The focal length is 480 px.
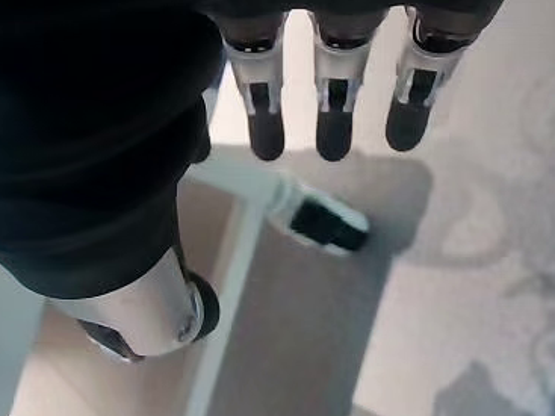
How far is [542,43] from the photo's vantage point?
54.7cm

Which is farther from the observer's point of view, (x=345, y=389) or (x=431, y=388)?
(x=345, y=389)

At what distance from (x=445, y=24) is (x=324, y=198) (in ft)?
1.603

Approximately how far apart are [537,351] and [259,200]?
34.4 centimetres

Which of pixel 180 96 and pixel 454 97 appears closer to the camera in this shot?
pixel 180 96

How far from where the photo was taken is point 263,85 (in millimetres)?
146

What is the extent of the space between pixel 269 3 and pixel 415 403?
1.868 ft

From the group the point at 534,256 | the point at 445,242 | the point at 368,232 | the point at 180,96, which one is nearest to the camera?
the point at 180,96

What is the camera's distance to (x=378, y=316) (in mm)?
611

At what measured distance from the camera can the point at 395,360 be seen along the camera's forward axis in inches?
22.97

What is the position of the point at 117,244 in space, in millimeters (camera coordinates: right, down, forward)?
(-26, 6, 78)

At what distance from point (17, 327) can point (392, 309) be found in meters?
0.453

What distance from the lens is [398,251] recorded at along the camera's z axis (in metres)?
0.613

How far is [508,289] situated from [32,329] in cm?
46.2

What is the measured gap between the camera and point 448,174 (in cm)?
58.9

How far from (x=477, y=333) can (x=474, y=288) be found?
2.02 inches

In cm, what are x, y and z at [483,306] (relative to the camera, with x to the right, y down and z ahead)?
(23.2, 11.1, 52.6)

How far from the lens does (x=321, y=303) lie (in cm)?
68.1

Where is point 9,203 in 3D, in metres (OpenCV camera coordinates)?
(-0.034, 0.000, 0.061)

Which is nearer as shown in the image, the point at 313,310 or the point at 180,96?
the point at 180,96

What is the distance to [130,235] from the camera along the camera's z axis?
0.079 meters

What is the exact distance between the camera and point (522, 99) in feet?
1.800

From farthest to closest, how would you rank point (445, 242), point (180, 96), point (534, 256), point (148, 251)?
point (445, 242)
point (534, 256)
point (148, 251)
point (180, 96)
